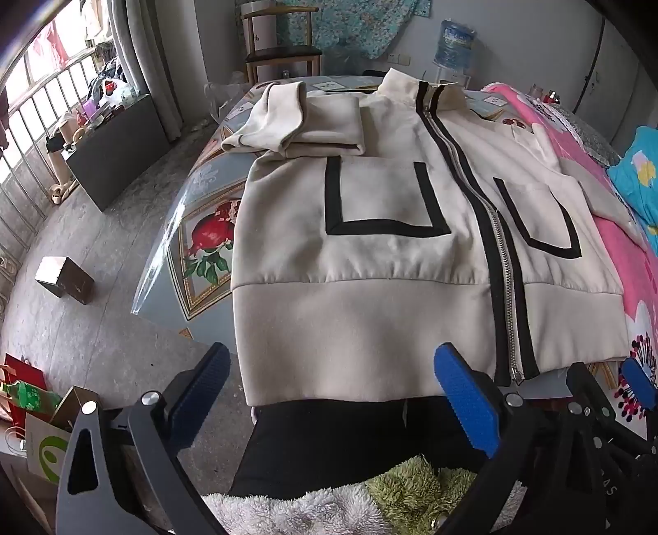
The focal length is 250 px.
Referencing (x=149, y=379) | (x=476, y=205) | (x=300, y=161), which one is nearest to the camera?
(x=476, y=205)

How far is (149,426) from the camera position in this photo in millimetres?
49

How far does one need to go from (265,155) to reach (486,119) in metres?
0.499

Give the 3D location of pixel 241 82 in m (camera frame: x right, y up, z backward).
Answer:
(-0.596, 1.308, -1.261)

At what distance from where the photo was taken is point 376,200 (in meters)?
0.240

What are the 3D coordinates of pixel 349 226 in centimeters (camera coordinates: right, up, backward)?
(1.9, 4.3, -22.2)

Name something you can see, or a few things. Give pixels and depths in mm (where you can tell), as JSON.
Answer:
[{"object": "small box", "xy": [64, 280]}, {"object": "cream zip-up jacket", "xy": [370, 288], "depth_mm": 192}, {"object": "water jug", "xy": [455, 41]}, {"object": "chair", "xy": [280, 45]}]

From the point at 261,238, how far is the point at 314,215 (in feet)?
0.175

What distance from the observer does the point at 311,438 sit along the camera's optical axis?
0.210 metres

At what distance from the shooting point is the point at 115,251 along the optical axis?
2.663 ft

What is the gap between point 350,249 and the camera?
20.8 centimetres

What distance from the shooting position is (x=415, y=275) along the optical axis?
0.194 m

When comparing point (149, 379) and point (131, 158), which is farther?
point (131, 158)

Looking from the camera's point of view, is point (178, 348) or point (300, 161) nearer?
point (300, 161)

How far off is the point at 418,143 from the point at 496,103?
1.457 ft

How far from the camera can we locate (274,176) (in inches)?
10.18

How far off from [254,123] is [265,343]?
0.311 meters

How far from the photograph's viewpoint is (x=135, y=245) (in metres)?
0.819
